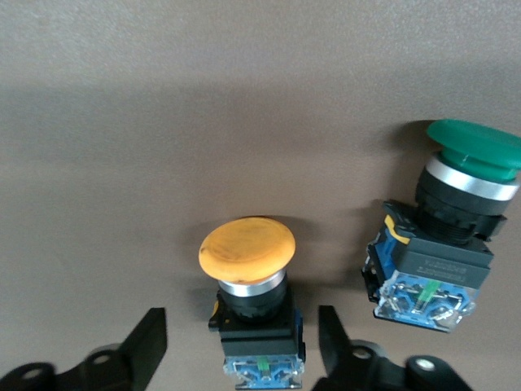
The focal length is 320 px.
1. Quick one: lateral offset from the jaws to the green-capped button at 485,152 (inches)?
Right by 3 inches.
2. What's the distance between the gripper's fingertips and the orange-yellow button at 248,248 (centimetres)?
Approximately 6 centimetres.
